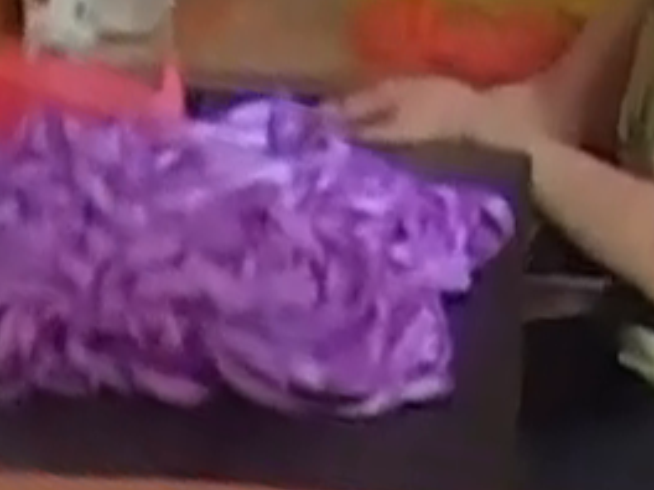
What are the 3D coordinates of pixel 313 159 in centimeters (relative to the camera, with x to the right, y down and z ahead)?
(-0.7, -4.4, 98.3)

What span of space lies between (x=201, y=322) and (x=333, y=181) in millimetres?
185

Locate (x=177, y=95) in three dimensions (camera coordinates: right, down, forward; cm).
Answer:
(-10.0, -10.1, 127.3)

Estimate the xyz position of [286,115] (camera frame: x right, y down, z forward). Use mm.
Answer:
(-21, -68, 992)

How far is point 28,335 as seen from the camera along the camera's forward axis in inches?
31.48

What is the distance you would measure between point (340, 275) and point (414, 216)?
79 mm

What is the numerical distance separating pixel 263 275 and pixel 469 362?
0.473 m

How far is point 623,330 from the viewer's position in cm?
140.7

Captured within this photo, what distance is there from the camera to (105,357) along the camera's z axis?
81.5cm

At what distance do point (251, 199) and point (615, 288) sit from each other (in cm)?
50.4

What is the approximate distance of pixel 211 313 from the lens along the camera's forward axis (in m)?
0.816

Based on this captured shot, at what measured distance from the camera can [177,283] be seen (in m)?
0.827

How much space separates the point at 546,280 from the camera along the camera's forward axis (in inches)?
52.71

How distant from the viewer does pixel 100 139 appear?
983 millimetres

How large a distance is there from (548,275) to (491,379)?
0.328 ft

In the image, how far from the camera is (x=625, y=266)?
53.65 inches

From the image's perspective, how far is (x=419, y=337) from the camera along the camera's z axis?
2.891ft
